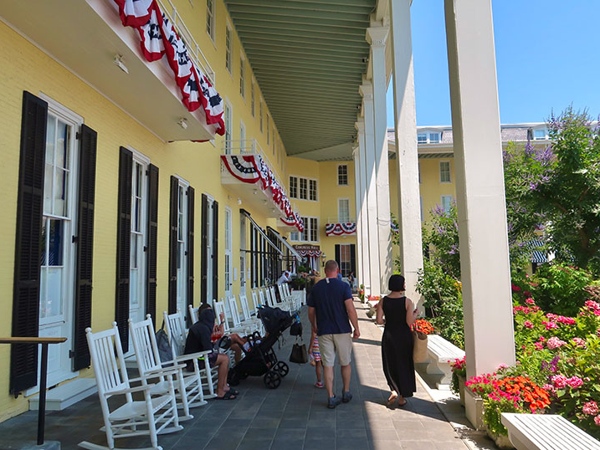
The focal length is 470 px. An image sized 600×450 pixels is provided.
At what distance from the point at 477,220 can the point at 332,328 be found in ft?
6.61

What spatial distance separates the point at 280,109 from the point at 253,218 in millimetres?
7060

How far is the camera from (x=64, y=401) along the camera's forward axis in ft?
16.8

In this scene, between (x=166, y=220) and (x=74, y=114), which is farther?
(x=166, y=220)

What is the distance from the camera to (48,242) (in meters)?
5.44

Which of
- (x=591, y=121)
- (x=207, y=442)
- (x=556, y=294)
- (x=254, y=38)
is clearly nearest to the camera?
(x=207, y=442)

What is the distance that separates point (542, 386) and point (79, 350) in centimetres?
516

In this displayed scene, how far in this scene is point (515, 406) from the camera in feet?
12.8

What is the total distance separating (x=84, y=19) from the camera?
4721mm

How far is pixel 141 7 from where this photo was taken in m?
5.03

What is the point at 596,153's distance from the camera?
885cm

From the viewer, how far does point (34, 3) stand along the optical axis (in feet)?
14.6

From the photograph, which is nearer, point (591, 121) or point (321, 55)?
point (591, 121)

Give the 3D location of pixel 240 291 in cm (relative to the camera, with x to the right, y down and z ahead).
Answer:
(-187, 209, 1487)

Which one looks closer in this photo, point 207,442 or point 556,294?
point 207,442

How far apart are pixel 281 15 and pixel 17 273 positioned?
39.5 ft

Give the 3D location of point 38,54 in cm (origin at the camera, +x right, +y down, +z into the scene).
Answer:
(-283, -184, 518)

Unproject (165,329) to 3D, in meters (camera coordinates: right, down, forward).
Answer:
(-1.78, 1.39, 6.29)

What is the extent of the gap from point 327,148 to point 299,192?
4580mm

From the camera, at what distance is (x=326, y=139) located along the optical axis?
89.6 ft

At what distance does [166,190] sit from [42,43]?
388cm

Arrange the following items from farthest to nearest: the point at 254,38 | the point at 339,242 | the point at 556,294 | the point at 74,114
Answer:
1. the point at 339,242
2. the point at 254,38
3. the point at 556,294
4. the point at 74,114

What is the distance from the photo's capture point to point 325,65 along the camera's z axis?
17.4 meters
